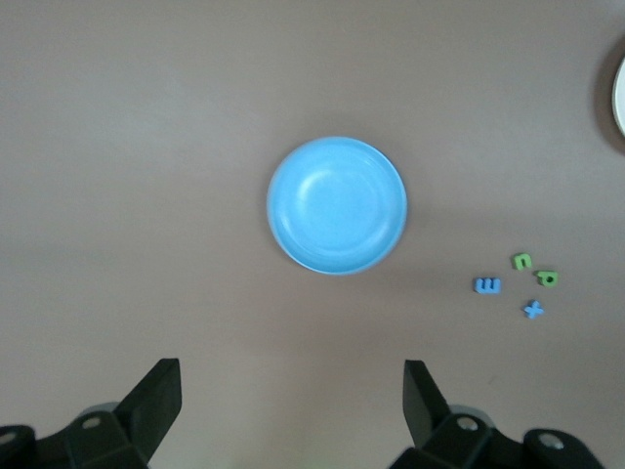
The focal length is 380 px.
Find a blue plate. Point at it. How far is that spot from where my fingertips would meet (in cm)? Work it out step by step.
Where the fingertips would meet: at (291, 381), depth ≈ 16.4 cm
Blue plate: at (337, 205), depth ≈ 57.1 cm
Ahead = object depth - fingertip depth = 57.1 - 16.4 = 40.7 cm
Right of the fingertips ≈ 4.3 cm
Down from the fingertips ≈ -11.2 cm
Distance = √(ahead² + right² + down²) = √(40.7² + 4.3² + (-11.2)²) = 42.4 cm
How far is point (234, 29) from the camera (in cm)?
53.0
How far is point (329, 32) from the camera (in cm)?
53.2
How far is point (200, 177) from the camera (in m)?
0.567
